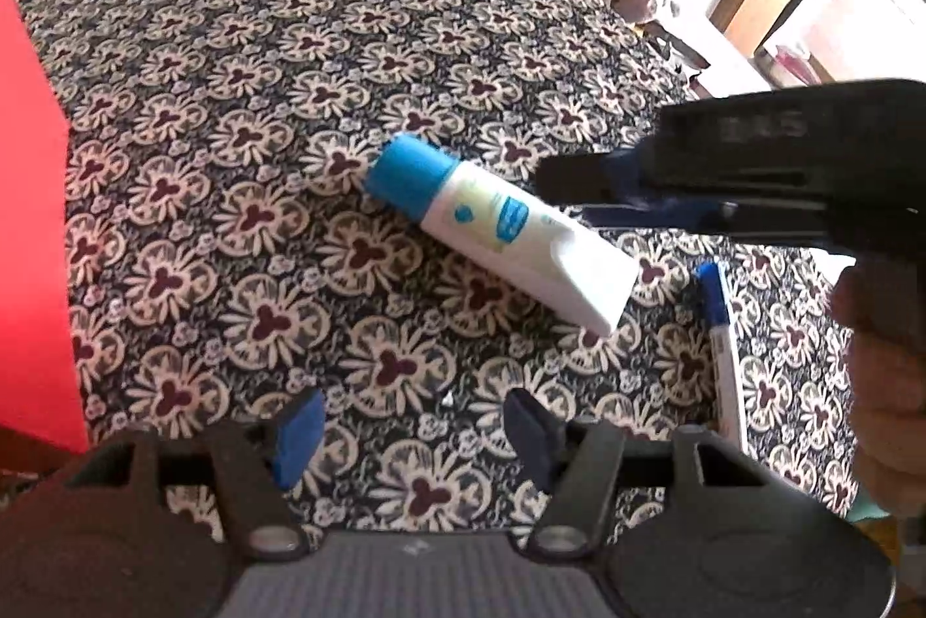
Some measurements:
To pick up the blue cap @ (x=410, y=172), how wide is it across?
2.9cm

